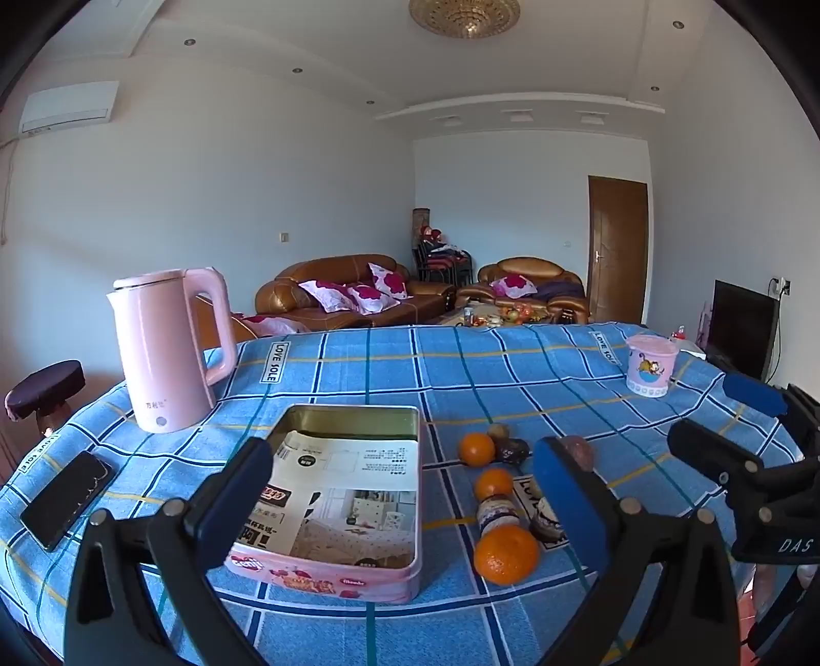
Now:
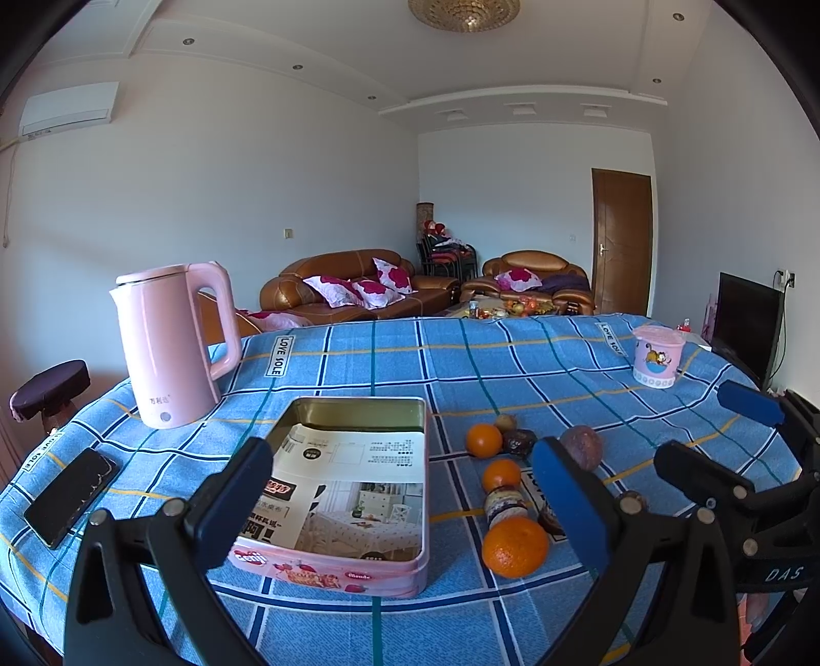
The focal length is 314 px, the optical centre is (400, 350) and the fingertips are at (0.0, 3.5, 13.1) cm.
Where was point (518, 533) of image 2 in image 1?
[509, 541]
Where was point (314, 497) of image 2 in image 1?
[309, 504]
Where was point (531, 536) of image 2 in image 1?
[522, 544]
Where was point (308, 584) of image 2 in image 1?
[303, 590]
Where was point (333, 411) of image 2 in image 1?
[328, 418]
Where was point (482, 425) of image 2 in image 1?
[475, 434]
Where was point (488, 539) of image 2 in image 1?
[480, 546]
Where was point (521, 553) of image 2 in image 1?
[512, 560]
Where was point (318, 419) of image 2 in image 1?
[312, 426]
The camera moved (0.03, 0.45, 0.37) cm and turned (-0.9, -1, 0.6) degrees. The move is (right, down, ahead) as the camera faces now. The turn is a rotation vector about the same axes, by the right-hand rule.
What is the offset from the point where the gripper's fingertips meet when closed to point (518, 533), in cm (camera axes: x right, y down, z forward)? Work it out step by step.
Match in image 1: (509, 541)
Lens distortion: too large to triangulate
Estimated depth ≈ 16.8 cm
Right of the camera ≈ 7.6 cm
Down from the camera ≈ 11.9 cm
From the fingertips = (right, down, depth) − fingertips = (7.6, 11.9, 16.8) − (0.0, 3.5, 13.1) = (7.6, 8.4, 3.7) cm
Would the fingertips close on that exact spot? no
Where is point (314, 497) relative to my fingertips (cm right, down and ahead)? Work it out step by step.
Match in image 1: (309, 504)
Lens distortion: too large to triangulate
Estimated depth ≈ 24.9 cm
Right of the camera ≈ -7.6 cm
Down from the camera ≈ 13.0 cm
From the fingertips = (right, down, depth) − fingertips = (-7.6, 13.0, 24.9) − (0.0, 3.5, 13.1) = (-7.6, 9.5, 11.8) cm
Would the fingertips close on that exact spot? no
